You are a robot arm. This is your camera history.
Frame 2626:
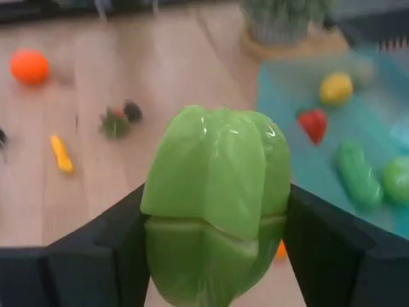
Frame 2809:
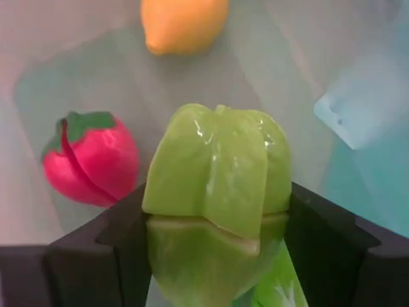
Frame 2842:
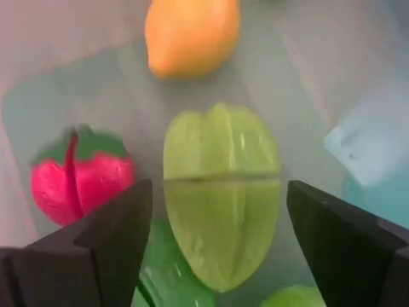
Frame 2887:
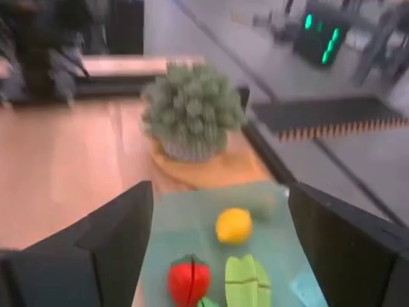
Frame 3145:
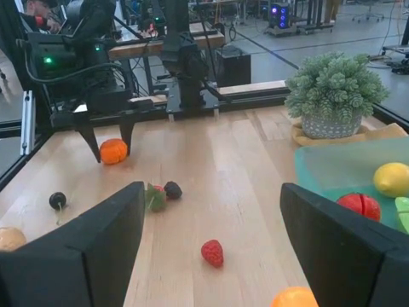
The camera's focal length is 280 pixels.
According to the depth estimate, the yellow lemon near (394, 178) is 346 millimeters from the camera.
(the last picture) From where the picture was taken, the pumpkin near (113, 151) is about 494 millimeters away.
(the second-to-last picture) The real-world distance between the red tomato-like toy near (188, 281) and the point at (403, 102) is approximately 3648 millimeters.
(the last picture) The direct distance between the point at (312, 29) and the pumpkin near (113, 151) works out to 5422 millimeters.
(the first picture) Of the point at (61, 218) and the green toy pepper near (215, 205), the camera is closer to the green toy pepper near (215, 205).
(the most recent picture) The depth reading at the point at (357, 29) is 4822 millimeters.
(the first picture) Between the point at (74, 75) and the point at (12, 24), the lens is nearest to the point at (74, 75).
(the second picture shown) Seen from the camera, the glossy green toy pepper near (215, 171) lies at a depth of 79 millimeters.
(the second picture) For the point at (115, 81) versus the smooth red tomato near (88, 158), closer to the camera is the smooth red tomato near (88, 158).
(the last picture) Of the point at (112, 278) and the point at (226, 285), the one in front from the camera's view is the point at (112, 278).
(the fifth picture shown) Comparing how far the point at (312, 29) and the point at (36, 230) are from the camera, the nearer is the point at (36, 230).
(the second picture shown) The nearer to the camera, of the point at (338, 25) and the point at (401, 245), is the point at (401, 245).
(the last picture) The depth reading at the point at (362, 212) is 303 millimeters.
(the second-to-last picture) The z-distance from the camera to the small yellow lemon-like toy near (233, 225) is 333 millimeters.
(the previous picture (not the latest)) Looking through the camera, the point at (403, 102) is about 3102 millimeters away.
